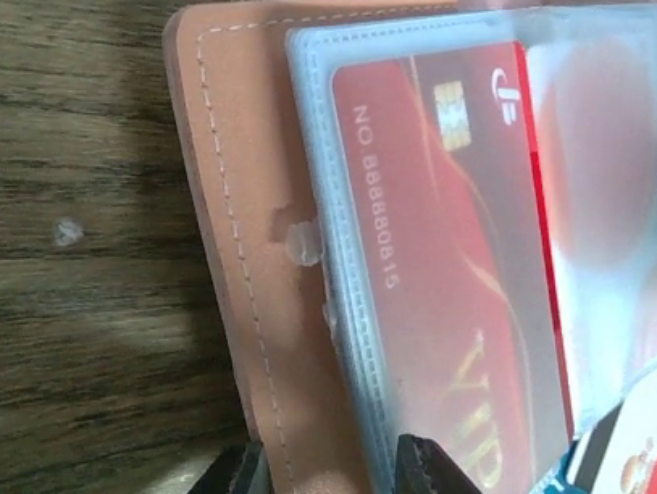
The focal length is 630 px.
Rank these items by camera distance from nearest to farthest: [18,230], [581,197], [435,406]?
[18,230]
[435,406]
[581,197]

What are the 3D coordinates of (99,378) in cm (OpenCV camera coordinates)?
(-3.3, 1.9, 9.1)

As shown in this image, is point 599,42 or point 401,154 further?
point 599,42

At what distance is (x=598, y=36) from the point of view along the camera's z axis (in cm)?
14.2

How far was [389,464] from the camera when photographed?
101mm

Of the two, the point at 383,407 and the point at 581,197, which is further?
the point at 581,197

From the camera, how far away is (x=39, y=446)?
0.286 feet

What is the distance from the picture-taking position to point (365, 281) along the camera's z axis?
0.095m

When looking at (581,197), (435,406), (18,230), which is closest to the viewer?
(18,230)

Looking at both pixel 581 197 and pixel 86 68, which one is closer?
pixel 86 68

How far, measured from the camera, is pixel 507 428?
12.0 centimetres

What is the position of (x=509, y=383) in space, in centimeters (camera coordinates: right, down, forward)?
(3.4, 2.6, 12.0)

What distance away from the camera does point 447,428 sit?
4.27 inches

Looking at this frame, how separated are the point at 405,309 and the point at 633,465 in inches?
5.63

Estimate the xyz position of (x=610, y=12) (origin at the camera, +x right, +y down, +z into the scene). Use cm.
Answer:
(6.6, -5.5, 14.6)

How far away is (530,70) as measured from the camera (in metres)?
0.123

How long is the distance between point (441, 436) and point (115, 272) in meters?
0.060

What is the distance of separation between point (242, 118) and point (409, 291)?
3.7cm

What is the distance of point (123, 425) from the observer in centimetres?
9.4

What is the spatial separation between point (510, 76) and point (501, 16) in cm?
1.1

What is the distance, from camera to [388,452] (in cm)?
10.1

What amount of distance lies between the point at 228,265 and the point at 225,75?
27 millimetres

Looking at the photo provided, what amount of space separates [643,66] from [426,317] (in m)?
0.100
